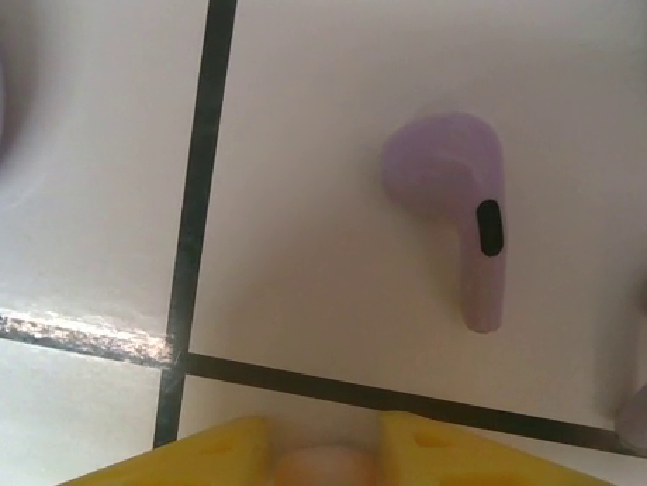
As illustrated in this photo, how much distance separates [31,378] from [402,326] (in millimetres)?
63

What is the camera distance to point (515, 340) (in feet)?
0.290

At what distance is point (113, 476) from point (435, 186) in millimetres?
55

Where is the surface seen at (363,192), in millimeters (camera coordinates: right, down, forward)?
(6, -8, 83)

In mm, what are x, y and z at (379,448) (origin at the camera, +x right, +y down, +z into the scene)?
(9, 33, 90)

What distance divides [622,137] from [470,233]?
0.093ft

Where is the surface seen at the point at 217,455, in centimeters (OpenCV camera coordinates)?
(-1.4, 2.9, 7.5)

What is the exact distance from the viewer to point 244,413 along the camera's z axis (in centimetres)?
9.3

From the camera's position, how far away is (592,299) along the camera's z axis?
8.6 cm

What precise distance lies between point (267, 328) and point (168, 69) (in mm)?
42

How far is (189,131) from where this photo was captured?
81mm

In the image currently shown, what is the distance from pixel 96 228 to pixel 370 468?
5.9cm

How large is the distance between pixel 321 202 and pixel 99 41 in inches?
1.55

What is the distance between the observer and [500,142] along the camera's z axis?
8.0 centimetres

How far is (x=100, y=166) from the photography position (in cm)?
8.3

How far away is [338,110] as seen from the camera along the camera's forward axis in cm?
8.0

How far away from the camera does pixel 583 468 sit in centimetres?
9.4

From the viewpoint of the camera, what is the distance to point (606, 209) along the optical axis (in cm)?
8.3
